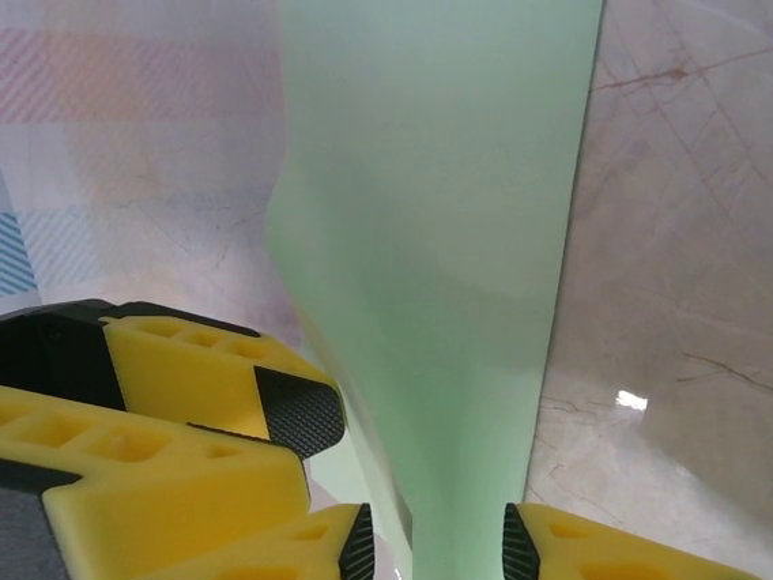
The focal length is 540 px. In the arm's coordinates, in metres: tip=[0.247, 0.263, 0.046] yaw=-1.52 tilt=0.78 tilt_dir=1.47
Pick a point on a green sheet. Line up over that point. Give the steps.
Green sheet: pixel (418, 211)
Going straight down, the gripper lands at: (553, 446)
Error right in the image ≈ -0.040 m
Error up in the image ≈ 0.047 m
Image right, in the arm's axes = (cos(yaw), sin(yaw)) = (cos(-1.52), sin(-1.52)) = (0.051, -0.999)
Image up, in the arm's axes = (-sin(yaw), cos(yaw)) = (0.999, 0.051)
Move = error right × image right + error up × image up = -0.040 × (0.051, -0.999) + 0.047 × (0.999, 0.051) = (0.045, 0.042) m
Target = tip + move = (0.247, 0.263) + (0.045, 0.042) = (0.292, 0.305) m
Distance to move = √(0.045² + 0.042²) = 0.062 m
Lined up before the move (within 0.02 m)? 0.062 ≥ 0.02, so no
